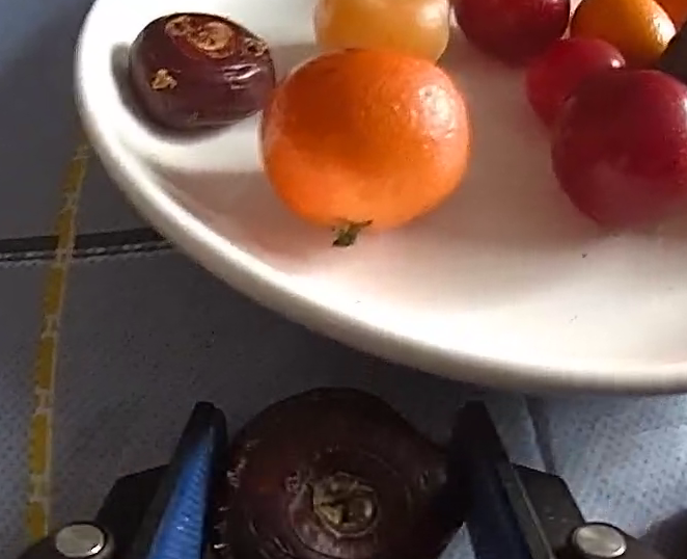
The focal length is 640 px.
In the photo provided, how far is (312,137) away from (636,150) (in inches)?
2.89

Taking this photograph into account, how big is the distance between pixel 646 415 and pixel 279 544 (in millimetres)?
89

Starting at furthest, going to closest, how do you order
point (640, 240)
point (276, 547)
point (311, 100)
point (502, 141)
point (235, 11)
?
point (235, 11) → point (502, 141) → point (640, 240) → point (311, 100) → point (276, 547)

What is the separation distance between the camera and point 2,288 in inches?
5.87

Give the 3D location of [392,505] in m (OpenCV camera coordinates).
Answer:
(0.008, 0.037, 0.100)

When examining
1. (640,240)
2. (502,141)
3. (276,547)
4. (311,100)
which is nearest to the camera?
(276,547)

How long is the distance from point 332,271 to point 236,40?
0.244 ft

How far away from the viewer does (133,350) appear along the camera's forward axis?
0.460ft

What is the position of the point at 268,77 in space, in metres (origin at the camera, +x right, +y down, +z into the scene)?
(-0.021, -0.055, 0.168)

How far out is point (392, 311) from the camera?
0.429 ft

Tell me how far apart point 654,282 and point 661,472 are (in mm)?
48

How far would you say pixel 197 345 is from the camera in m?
0.142

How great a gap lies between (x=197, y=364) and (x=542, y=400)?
0.077m

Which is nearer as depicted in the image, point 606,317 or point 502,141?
point 606,317

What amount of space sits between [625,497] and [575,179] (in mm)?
73

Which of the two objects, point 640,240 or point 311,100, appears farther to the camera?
point 640,240

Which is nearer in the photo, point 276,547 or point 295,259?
point 276,547

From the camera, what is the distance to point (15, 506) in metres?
0.116

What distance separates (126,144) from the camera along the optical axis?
0.129 metres

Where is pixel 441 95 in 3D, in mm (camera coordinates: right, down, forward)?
(20, -38, 127)

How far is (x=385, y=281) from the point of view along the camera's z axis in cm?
13.8

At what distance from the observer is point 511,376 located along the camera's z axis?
0.097m

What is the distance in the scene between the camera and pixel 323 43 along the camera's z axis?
0.178m
